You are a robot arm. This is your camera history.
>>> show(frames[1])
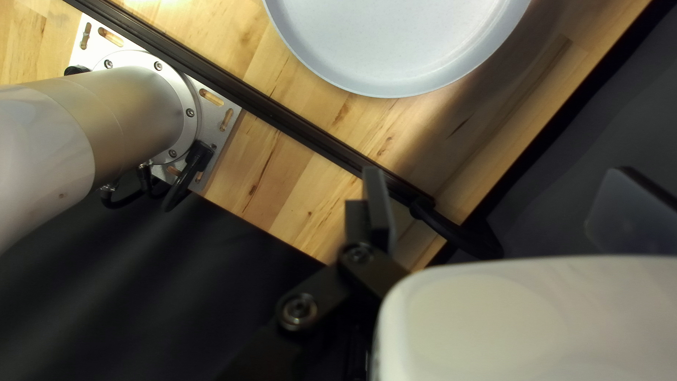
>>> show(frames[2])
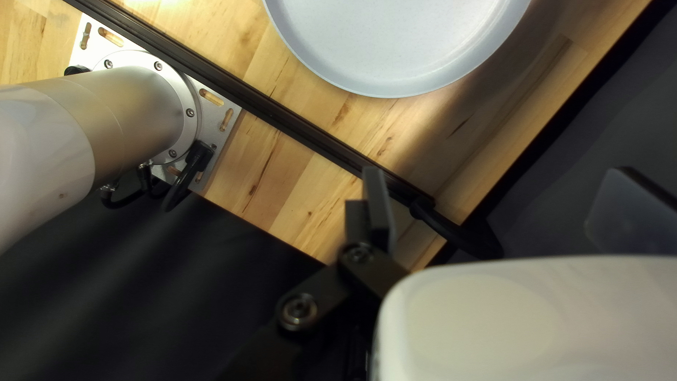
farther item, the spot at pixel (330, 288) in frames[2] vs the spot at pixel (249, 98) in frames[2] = the spot at pixel (249, 98) in frames[2]
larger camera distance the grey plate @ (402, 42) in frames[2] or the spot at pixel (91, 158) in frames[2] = the grey plate @ (402, 42) in frames[2]
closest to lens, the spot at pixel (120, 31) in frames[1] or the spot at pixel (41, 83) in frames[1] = the spot at pixel (41, 83) in frames[1]
